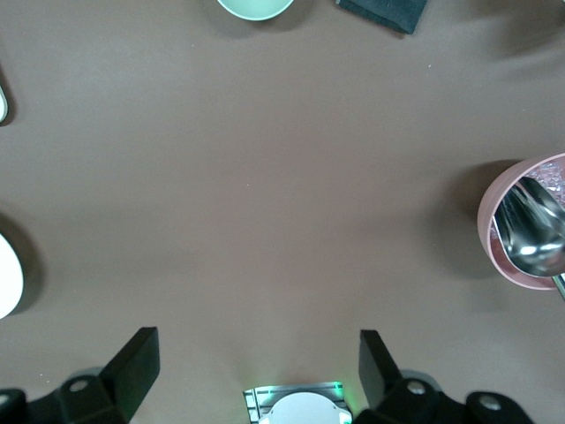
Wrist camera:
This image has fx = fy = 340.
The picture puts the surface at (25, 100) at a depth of 502 mm.
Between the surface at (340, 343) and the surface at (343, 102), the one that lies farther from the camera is the surface at (340, 343).
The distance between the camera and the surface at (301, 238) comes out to 562 mm.
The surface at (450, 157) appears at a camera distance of 513 mm.
